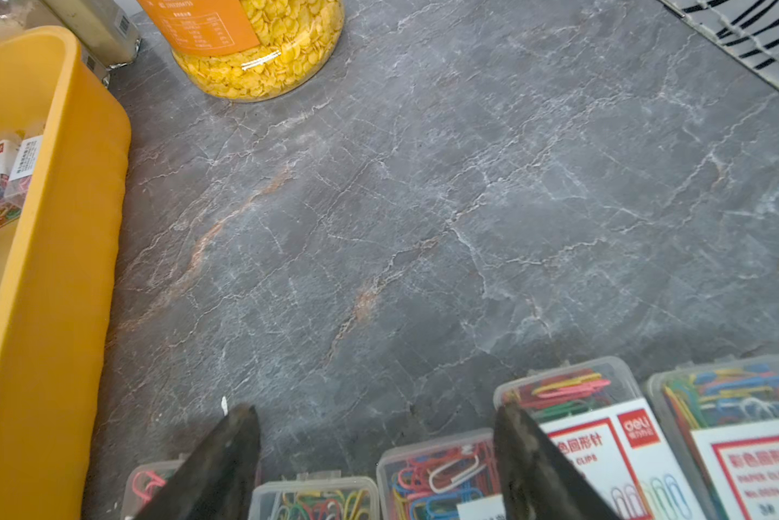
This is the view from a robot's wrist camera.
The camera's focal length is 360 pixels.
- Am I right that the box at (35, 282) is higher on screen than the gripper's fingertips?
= yes
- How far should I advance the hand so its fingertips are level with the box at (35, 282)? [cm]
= 7.2
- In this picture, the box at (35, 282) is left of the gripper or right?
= left
